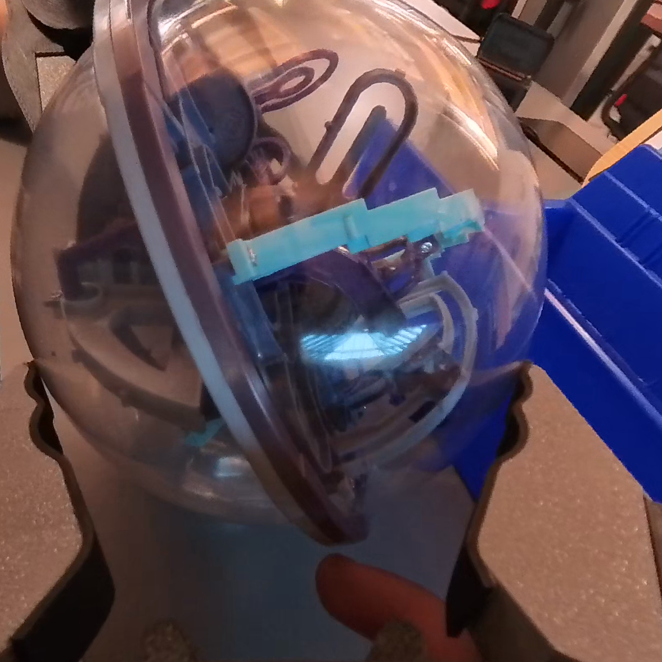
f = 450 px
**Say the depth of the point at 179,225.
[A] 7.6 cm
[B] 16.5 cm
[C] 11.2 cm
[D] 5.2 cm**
[A] 7.6 cm

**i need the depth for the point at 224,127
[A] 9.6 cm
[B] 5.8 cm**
[A] 9.6 cm

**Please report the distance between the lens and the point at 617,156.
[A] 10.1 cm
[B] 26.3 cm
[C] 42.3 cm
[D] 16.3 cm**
[C] 42.3 cm

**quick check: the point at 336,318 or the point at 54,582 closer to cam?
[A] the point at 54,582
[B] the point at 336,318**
[A] the point at 54,582

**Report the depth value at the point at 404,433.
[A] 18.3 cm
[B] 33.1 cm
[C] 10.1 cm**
[C] 10.1 cm

